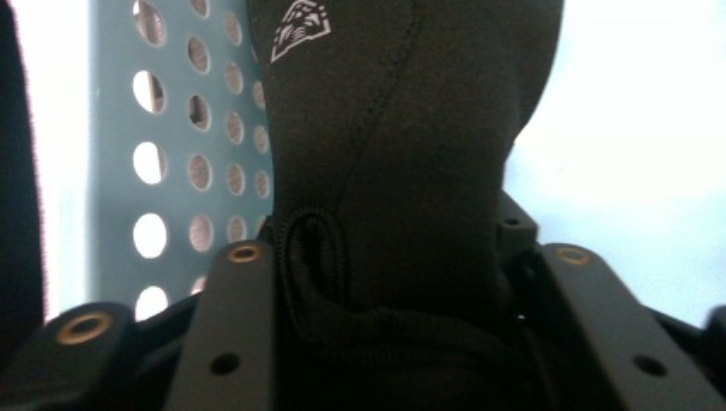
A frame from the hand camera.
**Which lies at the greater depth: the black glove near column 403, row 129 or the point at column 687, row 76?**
the point at column 687, row 76

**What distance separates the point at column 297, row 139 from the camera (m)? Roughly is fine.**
0.07m

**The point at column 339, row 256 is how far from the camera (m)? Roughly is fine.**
0.07m

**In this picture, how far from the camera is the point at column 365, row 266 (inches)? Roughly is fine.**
3in

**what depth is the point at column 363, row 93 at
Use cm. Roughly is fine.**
7cm

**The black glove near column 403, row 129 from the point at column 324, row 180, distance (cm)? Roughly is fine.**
2cm

